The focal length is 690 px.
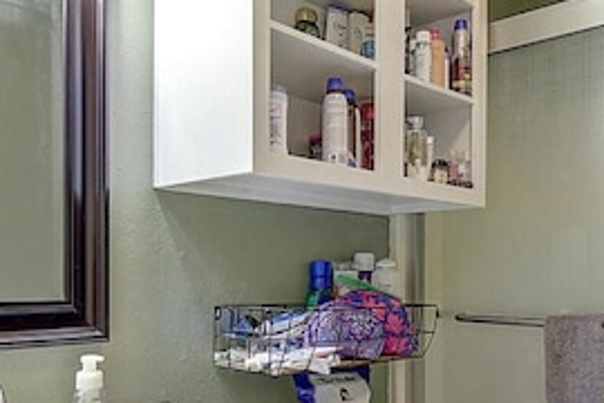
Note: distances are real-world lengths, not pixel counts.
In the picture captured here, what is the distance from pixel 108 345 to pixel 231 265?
315 millimetres

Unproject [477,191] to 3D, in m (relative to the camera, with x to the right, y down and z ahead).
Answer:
(0.41, -0.02, 1.61)

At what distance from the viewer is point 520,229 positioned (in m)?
1.83

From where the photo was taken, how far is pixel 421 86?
151cm

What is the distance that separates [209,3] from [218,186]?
31 centimetres

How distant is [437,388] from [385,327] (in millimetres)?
538

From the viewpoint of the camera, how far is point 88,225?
3.88ft

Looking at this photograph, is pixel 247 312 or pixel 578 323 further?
pixel 578 323

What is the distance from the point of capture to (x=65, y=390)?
1.14 metres

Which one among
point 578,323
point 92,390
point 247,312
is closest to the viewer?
point 92,390

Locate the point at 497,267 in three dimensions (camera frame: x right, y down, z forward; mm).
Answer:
(534, 184, 1848)

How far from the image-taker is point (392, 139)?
54.9 inches

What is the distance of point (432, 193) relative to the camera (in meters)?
1.49

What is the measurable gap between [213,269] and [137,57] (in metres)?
0.42

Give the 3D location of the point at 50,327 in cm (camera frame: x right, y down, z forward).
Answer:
(-41, 21, 112)

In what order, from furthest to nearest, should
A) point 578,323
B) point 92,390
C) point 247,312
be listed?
1. point 578,323
2. point 247,312
3. point 92,390

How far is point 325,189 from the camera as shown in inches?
53.6

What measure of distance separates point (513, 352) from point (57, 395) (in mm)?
1190

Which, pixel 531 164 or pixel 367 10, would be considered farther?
pixel 531 164

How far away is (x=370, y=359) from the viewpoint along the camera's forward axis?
1.43 m

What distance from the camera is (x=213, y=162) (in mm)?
1179

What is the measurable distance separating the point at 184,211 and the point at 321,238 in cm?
40

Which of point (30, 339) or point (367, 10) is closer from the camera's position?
point (30, 339)
